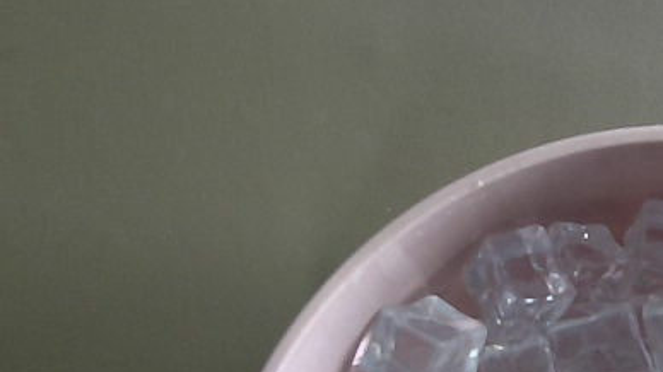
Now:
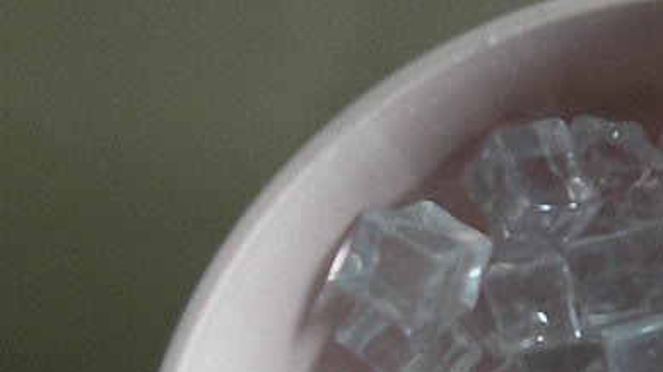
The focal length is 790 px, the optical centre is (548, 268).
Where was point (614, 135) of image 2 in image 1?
[584, 237]
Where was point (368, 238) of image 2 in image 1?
[385, 329]
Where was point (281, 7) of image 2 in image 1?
[305, 132]
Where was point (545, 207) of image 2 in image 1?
[529, 300]
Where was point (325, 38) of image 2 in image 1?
[343, 156]
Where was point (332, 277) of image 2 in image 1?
[356, 362]
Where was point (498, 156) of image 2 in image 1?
[489, 257]
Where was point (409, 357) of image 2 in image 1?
out of view
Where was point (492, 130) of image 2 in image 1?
[485, 237]
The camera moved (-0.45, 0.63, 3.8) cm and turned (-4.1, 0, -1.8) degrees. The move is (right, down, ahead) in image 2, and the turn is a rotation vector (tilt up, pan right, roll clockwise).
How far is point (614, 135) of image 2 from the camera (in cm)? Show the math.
Same point in image 1: (584, 237)
Lens distortion: small
Corrected for the turn = (584, 237) rotated by (4.1, 0, 1.8) degrees = (586, 181)
Shift in y = 181 - 135 = 46 px
Pixels from centre = 181 - 268 = -87 px
Depth = (focal length * move down - pixels from centre * move ahead) / shift = (790 * 0.63 - (-87) * 3.8) / 46 = (497.7 - (-330.6)) / 46 = 828.3 / 46 = 18.0 cm
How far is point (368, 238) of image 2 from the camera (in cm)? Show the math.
Same point in image 1: (385, 329)
Lens distortion: small
Corrected for the turn = (385, 329) rotated by (4.1, 0, 1.8) degrees = (384, 267)
Shift in y = 267 - 238 = 29 px
Pixels from centre = 267 - 268 = -1 px
Depth = (focal length * move down - pixels from centre * move ahead) / shift = (790 * 0.63 - (-1) * 3.8) / 29 = (497.7 - (-3.8)) / 29 = 501.5 / 29 = 17.3 cm
